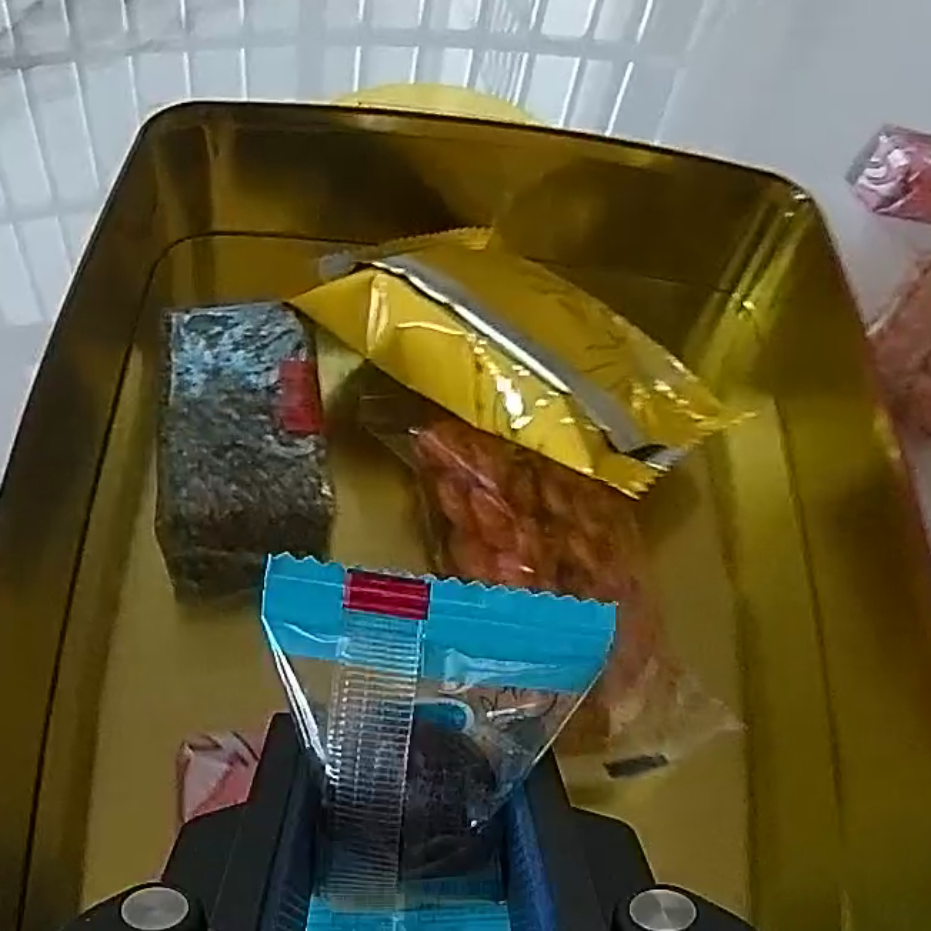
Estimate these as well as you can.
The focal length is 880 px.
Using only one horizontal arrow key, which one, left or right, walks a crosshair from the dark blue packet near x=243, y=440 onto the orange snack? Right
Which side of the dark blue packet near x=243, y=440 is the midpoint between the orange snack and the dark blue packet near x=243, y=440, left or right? Right
